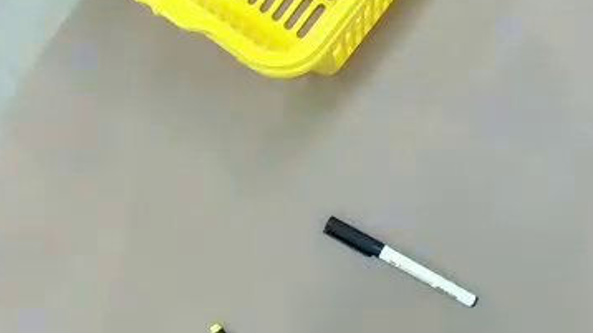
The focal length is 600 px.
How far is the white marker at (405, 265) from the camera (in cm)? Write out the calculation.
Physical size ≈ 13.4 cm
Endpoints: (326, 223), (474, 302)
Apparent size = √((474 - 326)² + (302 - 223)²) = 168 px
Distance = focal length × physical size / apparent size = 600 × 13.4 / 168 = 47.9 cm
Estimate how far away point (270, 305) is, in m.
0.492
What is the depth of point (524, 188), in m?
0.464
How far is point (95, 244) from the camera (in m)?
0.511
